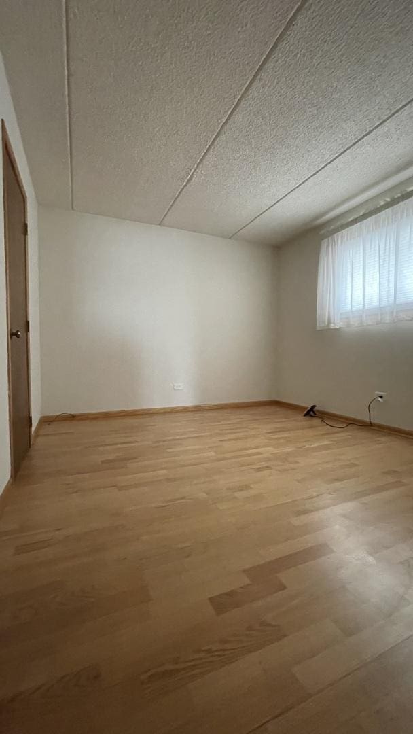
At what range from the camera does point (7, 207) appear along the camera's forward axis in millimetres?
1476

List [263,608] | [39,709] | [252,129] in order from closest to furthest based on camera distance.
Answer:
[39,709] < [263,608] < [252,129]

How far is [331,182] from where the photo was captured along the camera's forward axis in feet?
7.82

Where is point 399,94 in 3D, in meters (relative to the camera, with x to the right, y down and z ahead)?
(1.14, -1.61, 1.53)

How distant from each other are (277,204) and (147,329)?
2.02 meters

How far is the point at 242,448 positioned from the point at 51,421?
209 cm

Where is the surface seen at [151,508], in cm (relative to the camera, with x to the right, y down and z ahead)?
(-26, 67, 122)

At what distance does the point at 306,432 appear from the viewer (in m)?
2.49

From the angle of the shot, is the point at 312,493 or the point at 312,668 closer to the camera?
the point at 312,668

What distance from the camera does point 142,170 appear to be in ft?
7.29

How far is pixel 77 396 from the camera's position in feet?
9.72

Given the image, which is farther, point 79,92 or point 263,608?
point 79,92

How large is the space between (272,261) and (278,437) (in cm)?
276

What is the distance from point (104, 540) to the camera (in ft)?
3.31

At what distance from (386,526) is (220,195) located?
2897mm

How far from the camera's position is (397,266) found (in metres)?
2.37

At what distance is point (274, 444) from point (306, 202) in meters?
2.49

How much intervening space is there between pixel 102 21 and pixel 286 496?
246 centimetres

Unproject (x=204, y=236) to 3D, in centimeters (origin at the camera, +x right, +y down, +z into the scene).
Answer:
(-2, -176, 351)

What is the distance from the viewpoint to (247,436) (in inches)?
93.0

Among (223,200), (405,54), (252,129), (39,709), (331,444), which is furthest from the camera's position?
(223,200)

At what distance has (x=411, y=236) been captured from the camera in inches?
89.4

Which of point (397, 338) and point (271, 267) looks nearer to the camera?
point (397, 338)
